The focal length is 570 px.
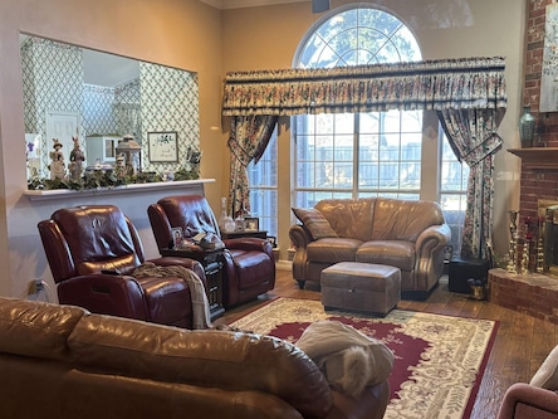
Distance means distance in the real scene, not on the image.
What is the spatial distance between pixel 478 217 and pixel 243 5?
389 cm

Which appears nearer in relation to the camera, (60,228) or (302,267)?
(60,228)

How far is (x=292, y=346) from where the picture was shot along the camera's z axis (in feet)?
5.41

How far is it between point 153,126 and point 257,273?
2.81m

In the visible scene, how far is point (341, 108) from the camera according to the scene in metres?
6.68

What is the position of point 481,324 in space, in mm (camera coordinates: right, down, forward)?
(1750, 986, 4846)

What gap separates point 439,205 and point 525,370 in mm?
2623

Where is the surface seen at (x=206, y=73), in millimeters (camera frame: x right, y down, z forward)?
(-904, -1699, 7152)

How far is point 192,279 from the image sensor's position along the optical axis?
4449 millimetres

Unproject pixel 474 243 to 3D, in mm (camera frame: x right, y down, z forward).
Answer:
(2088, 363, 6021)

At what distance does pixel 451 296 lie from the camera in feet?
19.0

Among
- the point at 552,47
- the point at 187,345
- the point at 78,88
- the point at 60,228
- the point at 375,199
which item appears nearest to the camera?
the point at 187,345

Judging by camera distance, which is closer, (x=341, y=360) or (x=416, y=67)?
(x=341, y=360)

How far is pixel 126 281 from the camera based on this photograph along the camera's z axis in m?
3.98

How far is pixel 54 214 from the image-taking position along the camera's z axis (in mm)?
4403

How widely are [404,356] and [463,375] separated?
466mm

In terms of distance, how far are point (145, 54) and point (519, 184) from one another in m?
4.16

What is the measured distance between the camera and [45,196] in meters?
4.75

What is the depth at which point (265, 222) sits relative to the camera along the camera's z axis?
24.9 feet

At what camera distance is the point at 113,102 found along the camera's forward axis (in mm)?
9913

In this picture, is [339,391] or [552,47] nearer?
[339,391]

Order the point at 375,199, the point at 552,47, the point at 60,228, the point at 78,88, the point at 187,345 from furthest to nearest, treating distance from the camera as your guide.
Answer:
the point at 78,88, the point at 375,199, the point at 552,47, the point at 60,228, the point at 187,345

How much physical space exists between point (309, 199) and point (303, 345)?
5370 millimetres
